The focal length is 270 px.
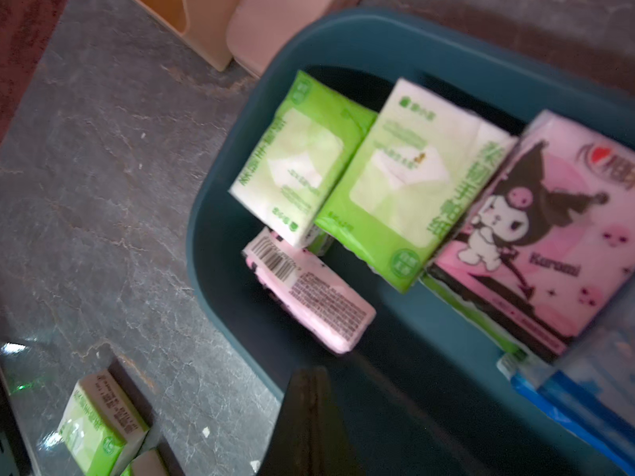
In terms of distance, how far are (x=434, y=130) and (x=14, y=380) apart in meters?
0.501

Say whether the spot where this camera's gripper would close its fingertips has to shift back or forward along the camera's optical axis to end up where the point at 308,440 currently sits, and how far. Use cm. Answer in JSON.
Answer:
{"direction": "back", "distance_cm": 3.0}

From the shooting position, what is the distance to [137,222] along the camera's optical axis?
0.254 m

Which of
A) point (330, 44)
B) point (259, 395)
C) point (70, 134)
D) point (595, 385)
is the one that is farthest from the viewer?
point (70, 134)

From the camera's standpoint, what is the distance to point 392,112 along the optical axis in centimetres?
11.8

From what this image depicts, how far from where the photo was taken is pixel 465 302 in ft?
0.365

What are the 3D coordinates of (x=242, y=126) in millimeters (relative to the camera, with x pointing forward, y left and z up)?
(143, 41, 57)

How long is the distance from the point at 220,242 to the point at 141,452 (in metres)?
0.219

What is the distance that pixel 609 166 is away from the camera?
96mm

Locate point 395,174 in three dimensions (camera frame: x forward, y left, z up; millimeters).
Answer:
(118, -34, 26)

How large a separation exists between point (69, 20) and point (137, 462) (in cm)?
46.6

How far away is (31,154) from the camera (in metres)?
0.325

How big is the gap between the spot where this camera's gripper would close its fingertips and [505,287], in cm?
8.1

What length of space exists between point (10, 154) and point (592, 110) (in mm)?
574

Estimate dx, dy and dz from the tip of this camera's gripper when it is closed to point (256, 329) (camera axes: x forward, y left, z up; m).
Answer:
(0.051, 0.031, 0.002)

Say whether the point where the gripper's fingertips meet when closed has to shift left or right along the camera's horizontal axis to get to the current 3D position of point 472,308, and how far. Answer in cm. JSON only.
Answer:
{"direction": "right", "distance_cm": 6.7}

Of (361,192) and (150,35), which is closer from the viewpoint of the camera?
(361,192)

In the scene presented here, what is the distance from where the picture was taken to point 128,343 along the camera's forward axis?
0.250 meters

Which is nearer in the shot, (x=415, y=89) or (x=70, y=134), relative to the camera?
(x=415, y=89)

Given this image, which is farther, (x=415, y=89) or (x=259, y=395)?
(x=259, y=395)

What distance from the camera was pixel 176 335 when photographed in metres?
0.231

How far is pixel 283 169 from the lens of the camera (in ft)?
0.450

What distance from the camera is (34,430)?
291 millimetres

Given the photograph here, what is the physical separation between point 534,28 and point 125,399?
40.2 centimetres

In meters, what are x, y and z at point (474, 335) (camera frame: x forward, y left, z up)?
(0.154, -0.087, -0.051)

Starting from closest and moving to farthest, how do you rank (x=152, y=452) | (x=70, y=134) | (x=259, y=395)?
(x=259, y=395) < (x=152, y=452) < (x=70, y=134)

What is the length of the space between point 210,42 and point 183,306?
201 millimetres
